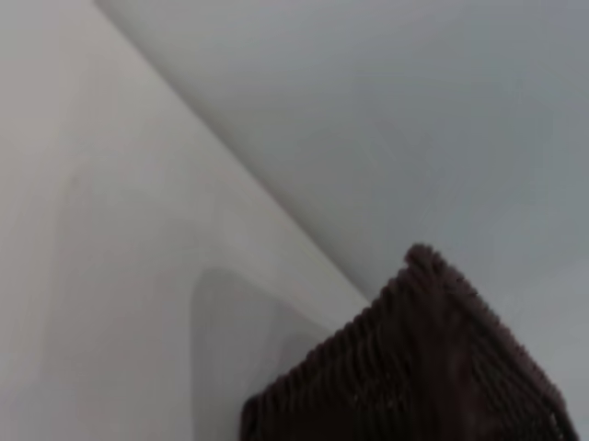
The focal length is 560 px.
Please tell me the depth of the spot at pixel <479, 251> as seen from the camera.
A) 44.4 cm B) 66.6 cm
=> A)
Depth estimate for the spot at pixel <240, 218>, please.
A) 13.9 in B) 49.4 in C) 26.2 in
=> A)
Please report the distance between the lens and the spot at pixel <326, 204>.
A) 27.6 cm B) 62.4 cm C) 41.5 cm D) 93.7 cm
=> C)
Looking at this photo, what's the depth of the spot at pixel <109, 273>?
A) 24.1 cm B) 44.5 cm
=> A)
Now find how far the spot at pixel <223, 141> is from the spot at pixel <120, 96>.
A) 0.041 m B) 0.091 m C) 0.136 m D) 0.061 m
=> B)
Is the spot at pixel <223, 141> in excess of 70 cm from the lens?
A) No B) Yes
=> A)
